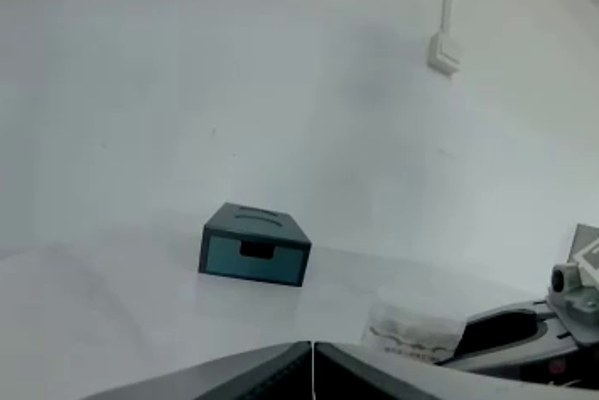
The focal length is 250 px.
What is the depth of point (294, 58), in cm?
52.4
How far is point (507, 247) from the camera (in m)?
0.775
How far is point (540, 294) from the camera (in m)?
0.895
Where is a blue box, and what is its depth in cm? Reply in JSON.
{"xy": [255, 245], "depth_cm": 34.5}
